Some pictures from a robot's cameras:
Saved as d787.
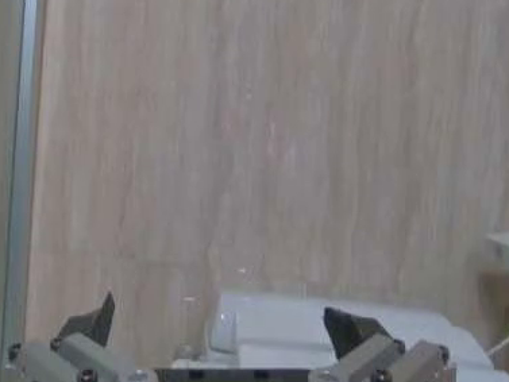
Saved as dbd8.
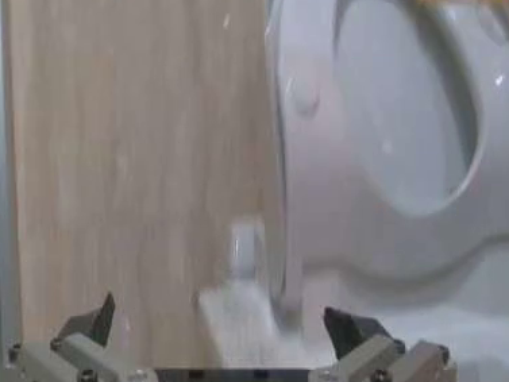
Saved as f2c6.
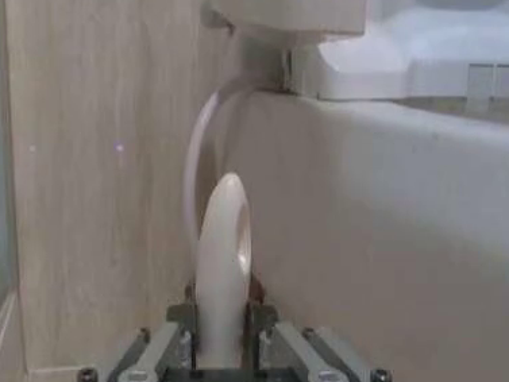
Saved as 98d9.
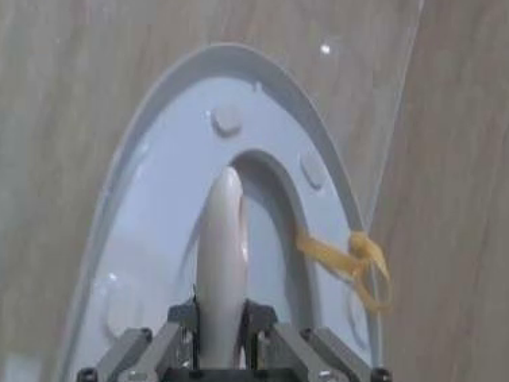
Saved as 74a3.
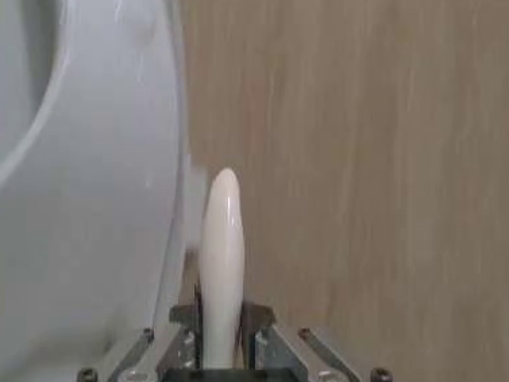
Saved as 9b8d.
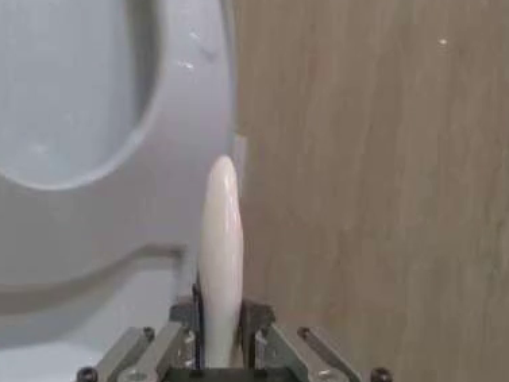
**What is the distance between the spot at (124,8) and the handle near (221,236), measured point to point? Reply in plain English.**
Roughly 0.270 meters in a straight line.

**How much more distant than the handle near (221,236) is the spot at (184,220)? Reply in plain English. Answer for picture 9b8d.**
0.211 meters farther.

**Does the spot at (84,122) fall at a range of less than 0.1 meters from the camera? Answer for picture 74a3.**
no

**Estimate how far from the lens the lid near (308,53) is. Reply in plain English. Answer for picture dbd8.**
Depth: 0.611 meters.

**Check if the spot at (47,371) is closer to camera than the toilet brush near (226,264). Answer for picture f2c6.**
no

